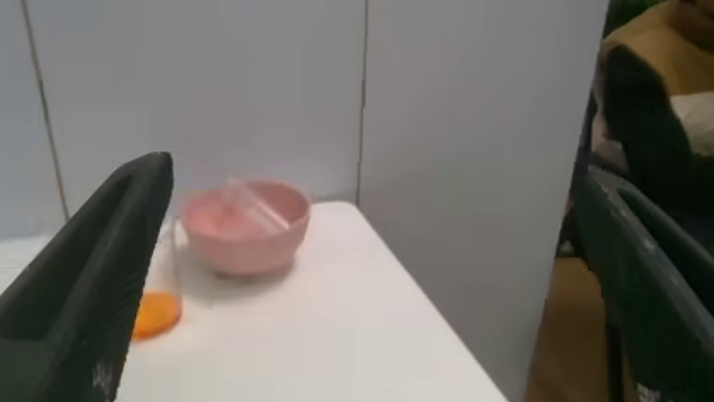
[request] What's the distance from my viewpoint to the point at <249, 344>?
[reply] 52.1 centimeters
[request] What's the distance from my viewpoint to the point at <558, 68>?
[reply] 85.7 centimeters
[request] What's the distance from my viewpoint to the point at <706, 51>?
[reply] 96.7 centimeters
